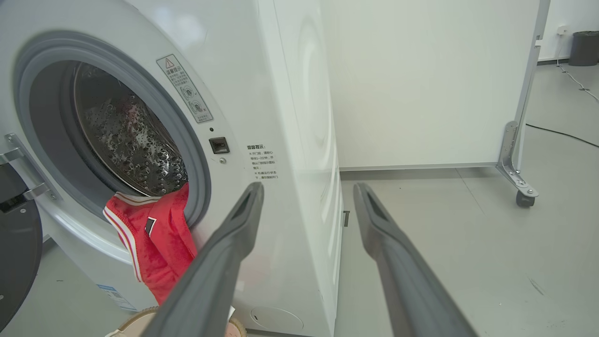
How much depth separates the spot at (69, 42) from the spot at (101, 109), in cm? Tell me briefly.
=> It's 20.8 cm farther away.
Given 4 cm, is the spot at (240, 244) nearer the camera than that? Reply YES or NO.
=> NO.
What distance is the spot at (149, 301) from the camera at, in cm? Tell me briefly.
=> Estimated at 56.8 cm.
Distance of the spot at (502, 87) from camera < 43 cm? Reply YES or NO.
=> NO.
Report the point-to-point distance between the spot at (149, 301) and the spot at (91, 50). (Unit: cm) Tell me briefly.
=> That's roughly 55.9 cm.
Which is further off, the spot at (91, 50) or the spot at (511, 104)? Tell me briefly.
=> That would be the spot at (511, 104).
